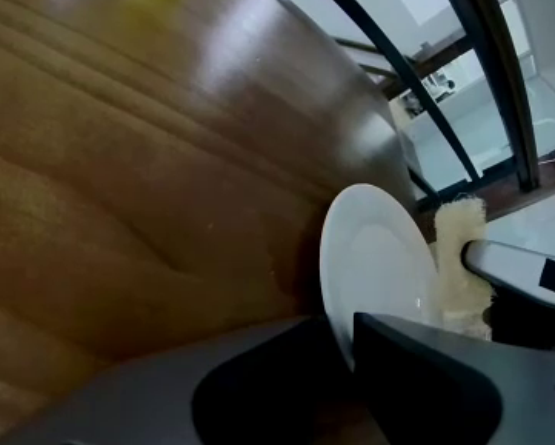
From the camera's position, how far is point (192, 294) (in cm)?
8.5

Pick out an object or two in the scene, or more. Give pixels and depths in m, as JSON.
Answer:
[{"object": "sponge", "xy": [454, 282], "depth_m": 0.155}]

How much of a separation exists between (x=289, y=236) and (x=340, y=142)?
0.11 m

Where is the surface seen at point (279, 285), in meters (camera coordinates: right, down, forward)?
(0.000, 0.029, 0.107)

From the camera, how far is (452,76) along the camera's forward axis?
2538 mm

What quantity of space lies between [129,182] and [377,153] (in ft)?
0.76

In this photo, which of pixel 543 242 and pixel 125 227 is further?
pixel 543 242

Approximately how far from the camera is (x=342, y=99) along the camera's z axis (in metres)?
0.22

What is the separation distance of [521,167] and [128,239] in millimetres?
1035

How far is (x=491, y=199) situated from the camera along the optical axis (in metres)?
0.79

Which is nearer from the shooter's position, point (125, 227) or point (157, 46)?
point (125, 227)

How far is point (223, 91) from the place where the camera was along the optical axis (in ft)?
0.40

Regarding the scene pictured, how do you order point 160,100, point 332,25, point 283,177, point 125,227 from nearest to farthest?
point 125,227
point 160,100
point 283,177
point 332,25

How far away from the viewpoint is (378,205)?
0.16 meters

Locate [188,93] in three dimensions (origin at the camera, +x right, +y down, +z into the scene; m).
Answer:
(-0.047, -0.063, 0.108)

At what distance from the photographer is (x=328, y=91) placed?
206 millimetres

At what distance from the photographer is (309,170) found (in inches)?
5.83

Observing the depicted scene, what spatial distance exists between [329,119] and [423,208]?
3.004 feet
